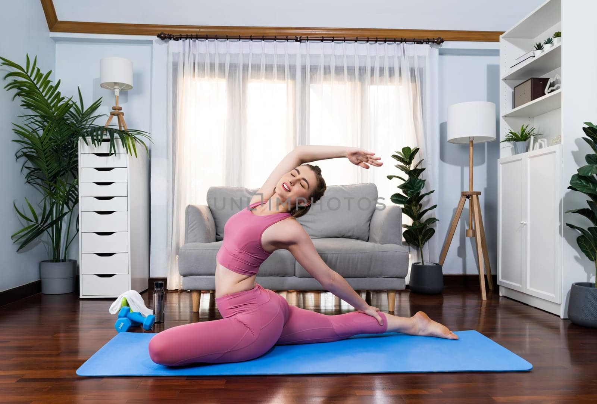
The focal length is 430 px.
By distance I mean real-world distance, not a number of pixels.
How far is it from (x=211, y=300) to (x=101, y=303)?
81cm

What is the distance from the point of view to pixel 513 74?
3.56m

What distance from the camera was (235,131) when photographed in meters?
4.01

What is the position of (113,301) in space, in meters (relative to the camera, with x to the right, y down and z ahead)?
(-1.45, 0.78, 3.36)

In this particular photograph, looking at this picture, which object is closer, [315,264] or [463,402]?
[463,402]

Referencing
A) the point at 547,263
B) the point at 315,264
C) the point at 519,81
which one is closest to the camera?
the point at 315,264

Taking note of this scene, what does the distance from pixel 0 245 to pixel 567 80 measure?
13.5 ft

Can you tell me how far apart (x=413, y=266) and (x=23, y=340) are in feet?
9.33

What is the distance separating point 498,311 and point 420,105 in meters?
2.00

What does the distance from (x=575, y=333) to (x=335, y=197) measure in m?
1.89

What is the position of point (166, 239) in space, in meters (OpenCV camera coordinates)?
(-1.24, 0.35, 4.02)

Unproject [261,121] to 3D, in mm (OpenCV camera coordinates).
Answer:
(-355, -758, 4066)

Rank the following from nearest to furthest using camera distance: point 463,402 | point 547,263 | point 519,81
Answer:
point 463,402 → point 547,263 → point 519,81

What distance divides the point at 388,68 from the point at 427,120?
626 mm

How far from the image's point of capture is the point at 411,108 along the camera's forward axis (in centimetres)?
406

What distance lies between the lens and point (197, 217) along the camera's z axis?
310 centimetres

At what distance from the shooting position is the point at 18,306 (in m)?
3.10

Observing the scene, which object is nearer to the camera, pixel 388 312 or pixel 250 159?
pixel 388 312

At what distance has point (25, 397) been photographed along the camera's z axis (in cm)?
152

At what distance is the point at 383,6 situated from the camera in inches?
158

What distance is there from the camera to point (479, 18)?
411 centimetres

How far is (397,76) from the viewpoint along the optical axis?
161 inches

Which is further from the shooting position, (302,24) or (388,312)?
(302,24)
